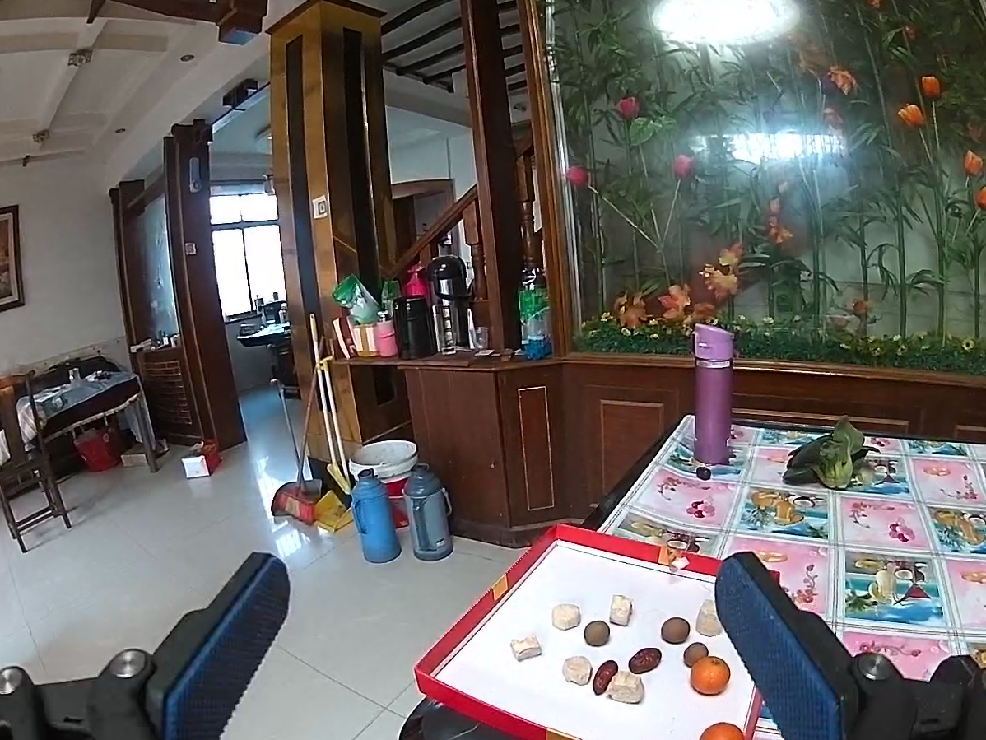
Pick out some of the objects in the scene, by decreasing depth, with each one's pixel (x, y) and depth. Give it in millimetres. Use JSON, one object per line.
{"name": "white bucket", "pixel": [389, 460], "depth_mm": 2053}
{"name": "blue thermos", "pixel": [427, 501], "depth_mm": 1844}
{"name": "blue thermos", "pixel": [371, 511], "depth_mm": 1839}
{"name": "purple water bottle", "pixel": [713, 346], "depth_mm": 718}
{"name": "white candy", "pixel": [565, 616], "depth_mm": 432}
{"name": "white candy", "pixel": [708, 623], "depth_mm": 400}
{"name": "brown round nut", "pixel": [675, 630], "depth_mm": 397}
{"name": "brown round nut", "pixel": [645, 660], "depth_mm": 369}
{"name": "white candy", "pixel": [578, 670], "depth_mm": 366}
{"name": "white candy", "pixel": [625, 687], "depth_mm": 334}

